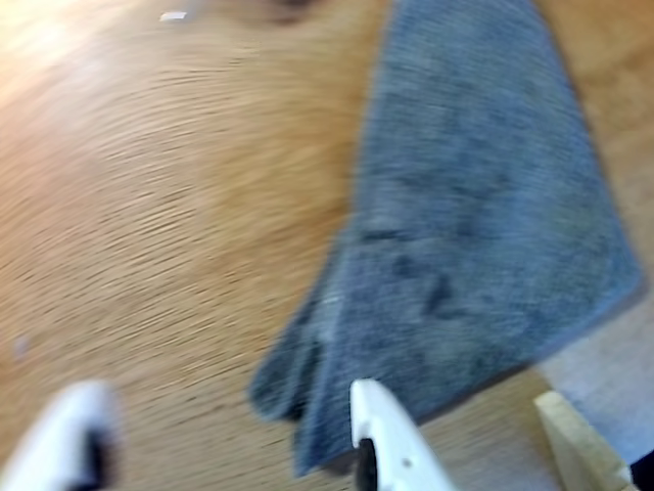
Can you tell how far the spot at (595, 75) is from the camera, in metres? 0.176 m.
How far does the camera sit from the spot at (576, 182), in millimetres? 165 mm.
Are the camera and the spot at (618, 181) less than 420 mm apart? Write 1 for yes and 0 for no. 1
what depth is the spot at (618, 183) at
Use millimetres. 168 mm.
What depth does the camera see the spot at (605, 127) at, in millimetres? 172 mm.
